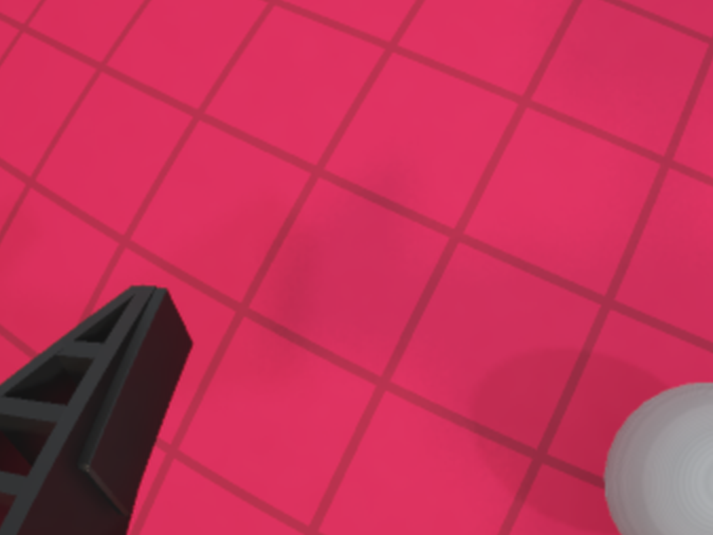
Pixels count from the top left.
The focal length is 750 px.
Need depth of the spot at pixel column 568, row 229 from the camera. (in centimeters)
18.7 centimetres
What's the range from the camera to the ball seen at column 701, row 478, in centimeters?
12.8 centimetres
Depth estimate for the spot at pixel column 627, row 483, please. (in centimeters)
14.0 centimetres
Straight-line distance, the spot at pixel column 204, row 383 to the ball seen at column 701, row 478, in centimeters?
12.5 centimetres
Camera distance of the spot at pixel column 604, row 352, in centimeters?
17.8 centimetres
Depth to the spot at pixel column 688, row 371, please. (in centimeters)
17.2 centimetres
